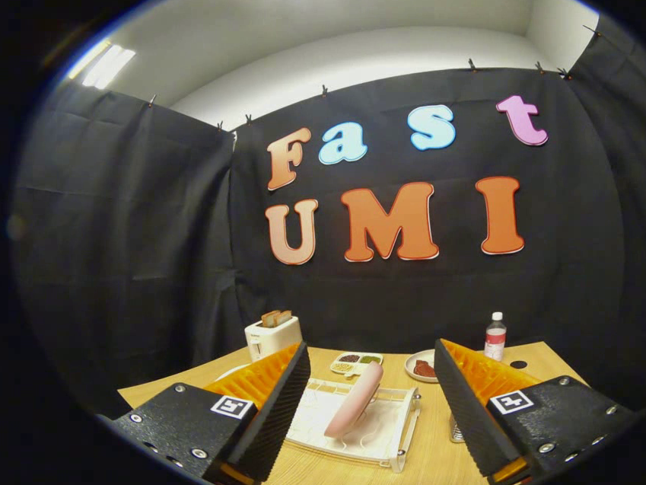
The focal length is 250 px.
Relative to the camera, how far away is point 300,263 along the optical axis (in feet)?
3.330

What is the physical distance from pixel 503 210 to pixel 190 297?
1.289 meters

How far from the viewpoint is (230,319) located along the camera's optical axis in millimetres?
1065

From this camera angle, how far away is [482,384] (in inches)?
2.98

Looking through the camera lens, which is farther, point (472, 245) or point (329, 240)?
point (329, 240)

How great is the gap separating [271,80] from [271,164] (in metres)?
0.873

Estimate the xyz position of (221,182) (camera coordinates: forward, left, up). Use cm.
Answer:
(119.2, 54.2, 35.0)

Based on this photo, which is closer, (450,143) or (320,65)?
(450,143)

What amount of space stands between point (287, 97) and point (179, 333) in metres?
1.498

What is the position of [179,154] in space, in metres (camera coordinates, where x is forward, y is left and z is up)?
(1.026, 0.740, 0.486)

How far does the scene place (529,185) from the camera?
61.8 centimetres

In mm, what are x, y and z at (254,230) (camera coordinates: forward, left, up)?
(1149, 326, 65)

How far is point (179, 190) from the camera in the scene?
39.63 inches

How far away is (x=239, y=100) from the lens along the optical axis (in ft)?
4.688

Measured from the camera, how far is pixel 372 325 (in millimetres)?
856

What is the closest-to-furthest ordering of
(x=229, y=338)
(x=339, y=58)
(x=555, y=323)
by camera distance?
(x=555, y=323), (x=229, y=338), (x=339, y=58)

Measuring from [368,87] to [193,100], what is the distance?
1.874m

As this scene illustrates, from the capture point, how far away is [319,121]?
104.0 cm

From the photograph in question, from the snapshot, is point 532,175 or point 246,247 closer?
point 532,175

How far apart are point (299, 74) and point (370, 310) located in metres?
1.602

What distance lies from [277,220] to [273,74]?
50.03 inches

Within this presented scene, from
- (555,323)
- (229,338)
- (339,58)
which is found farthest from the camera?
(339,58)

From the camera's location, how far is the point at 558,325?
525 mm
